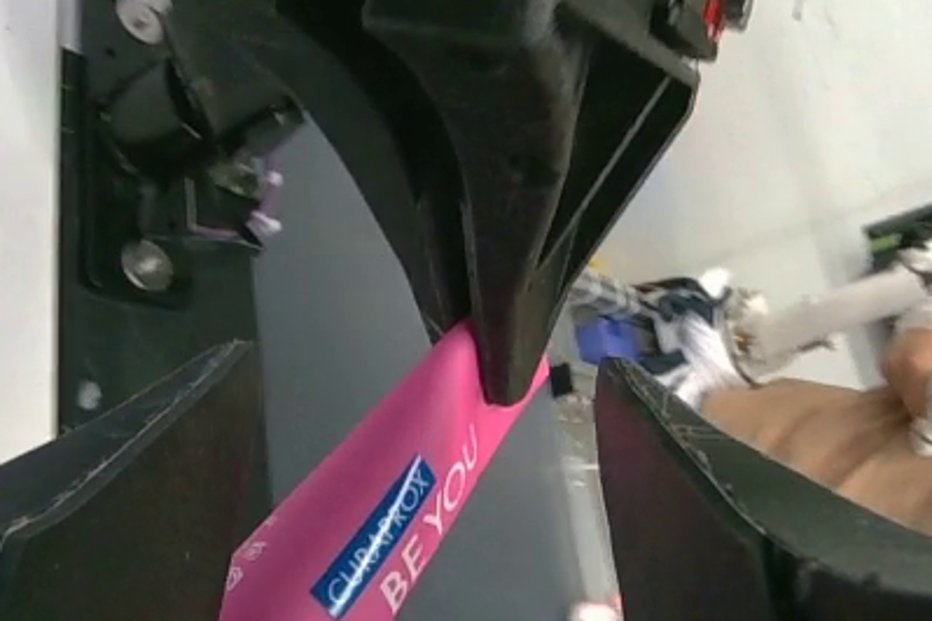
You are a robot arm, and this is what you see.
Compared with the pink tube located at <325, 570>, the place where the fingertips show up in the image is higher.
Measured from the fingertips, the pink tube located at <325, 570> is 3.9 centimetres away.
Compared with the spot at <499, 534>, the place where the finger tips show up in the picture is higher.
